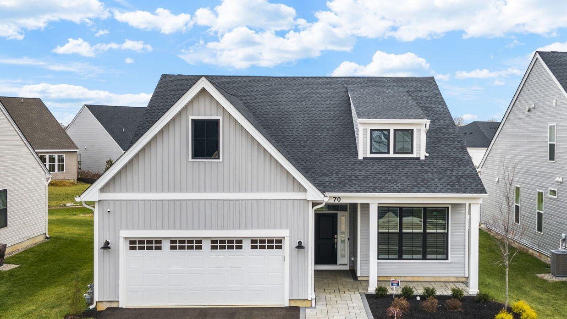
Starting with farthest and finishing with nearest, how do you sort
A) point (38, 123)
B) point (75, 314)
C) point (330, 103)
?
point (38, 123)
point (330, 103)
point (75, 314)

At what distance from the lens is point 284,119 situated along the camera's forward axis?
702 inches

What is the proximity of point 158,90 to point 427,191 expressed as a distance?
1047 centimetres

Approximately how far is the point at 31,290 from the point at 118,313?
434cm

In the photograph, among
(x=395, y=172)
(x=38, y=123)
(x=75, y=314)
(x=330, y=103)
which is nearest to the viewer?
(x=75, y=314)

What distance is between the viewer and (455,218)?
50.4ft

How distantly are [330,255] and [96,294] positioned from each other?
7.50 m

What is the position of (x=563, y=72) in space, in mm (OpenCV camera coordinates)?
(10547, -3263, 18549)

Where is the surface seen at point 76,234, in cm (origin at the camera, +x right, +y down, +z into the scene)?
(-1005, 371, 2526)

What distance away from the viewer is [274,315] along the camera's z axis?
1250cm

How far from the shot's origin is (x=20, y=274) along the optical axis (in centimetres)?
1740

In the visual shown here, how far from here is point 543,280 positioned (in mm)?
15978

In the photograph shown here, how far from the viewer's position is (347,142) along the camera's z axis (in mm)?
16735

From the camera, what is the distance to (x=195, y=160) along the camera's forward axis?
13.1 meters

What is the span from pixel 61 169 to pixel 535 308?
136ft

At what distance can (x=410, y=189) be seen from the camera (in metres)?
14.6

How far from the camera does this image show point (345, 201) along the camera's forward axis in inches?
580

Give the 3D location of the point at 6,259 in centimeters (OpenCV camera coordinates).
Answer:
(-1040, 380, 1962)

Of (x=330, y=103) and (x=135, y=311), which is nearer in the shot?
(x=135, y=311)

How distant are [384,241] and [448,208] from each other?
2.22 m

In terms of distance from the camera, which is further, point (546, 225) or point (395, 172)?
point (546, 225)

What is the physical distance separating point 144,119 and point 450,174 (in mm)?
9975
